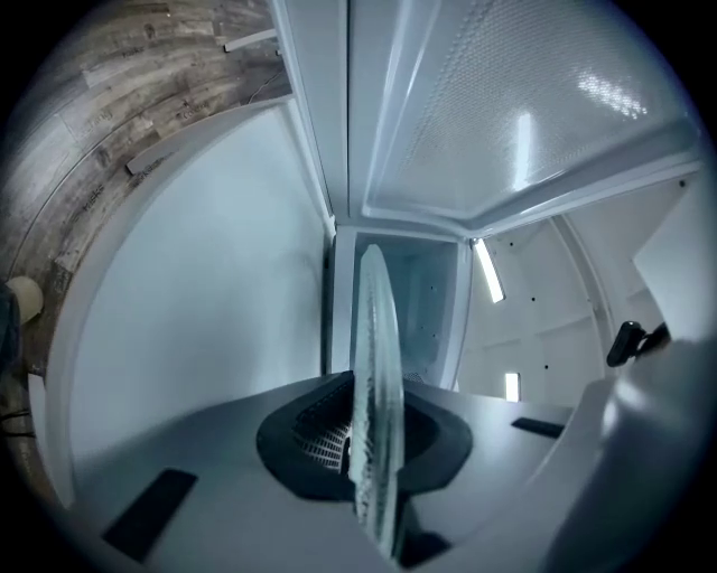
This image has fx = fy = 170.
What distance separates the surface at (463, 224) from the camera?
roughly 20.4 cm

Between the surface at (337, 141) and the surface at (481, 355), which is further from where the shot was taken?
the surface at (481, 355)

What's the depth to the surface at (441, 219)?
roughly 20.2 cm

From the camera's point of view, is the surface at (438, 251) or the surface at (289, 393) farther away?
the surface at (438, 251)

What's the depth to the surface at (483, 174)?
roughly 10.6 cm

